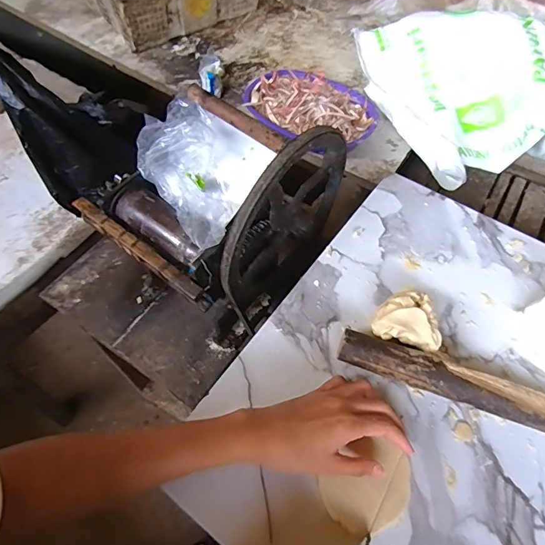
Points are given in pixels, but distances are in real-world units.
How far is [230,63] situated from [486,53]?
2.073 feet

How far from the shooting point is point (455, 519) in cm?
38.4

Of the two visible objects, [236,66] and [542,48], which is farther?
[236,66]

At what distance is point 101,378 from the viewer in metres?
1.37

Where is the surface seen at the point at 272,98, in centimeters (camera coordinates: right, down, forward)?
(0.0, -39.4, 90.9)

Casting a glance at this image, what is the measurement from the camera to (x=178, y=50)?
1124 mm

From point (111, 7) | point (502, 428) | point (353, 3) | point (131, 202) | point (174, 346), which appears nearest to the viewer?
point (502, 428)

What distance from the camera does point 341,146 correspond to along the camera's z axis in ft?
1.78

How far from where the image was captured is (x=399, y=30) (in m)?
0.90

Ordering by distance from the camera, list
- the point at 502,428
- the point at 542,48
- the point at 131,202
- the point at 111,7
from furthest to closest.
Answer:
the point at 111,7 > the point at 542,48 > the point at 131,202 > the point at 502,428

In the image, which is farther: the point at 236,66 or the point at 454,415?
the point at 236,66

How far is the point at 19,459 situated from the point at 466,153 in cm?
87.6

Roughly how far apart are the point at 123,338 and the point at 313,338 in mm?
385

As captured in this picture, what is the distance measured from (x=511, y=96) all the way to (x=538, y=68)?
0.227 ft

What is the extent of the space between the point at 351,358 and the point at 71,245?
654 mm

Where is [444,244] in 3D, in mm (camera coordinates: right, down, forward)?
(228, -38, 542)

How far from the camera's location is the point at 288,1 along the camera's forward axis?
1263 millimetres

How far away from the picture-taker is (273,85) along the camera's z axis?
91.9 centimetres

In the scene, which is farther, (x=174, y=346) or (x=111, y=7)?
(x=111, y=7)

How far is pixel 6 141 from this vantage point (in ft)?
3.18

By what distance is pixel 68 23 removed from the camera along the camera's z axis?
3.893ft

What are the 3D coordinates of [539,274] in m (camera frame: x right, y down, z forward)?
(0.335, 0.002, 0.512)

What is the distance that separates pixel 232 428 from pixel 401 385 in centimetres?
18.6
